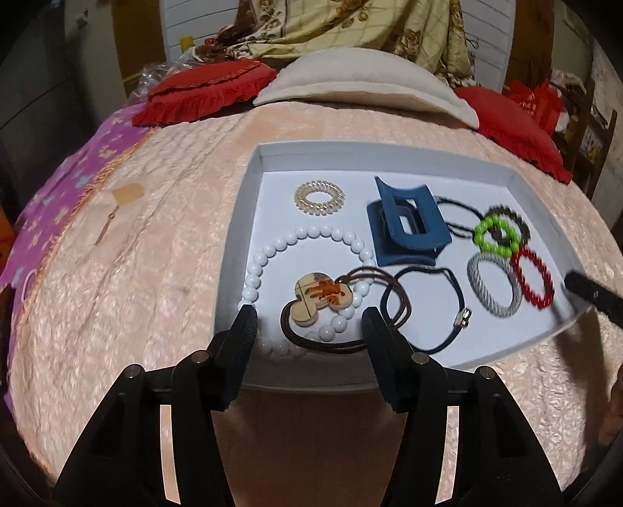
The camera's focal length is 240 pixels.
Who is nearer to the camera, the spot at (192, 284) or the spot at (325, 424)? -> The spot at (325, 424)
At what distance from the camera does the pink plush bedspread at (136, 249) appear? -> 17.0 centimeters
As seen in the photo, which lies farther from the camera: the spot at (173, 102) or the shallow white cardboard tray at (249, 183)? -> The spot at (173, 102)
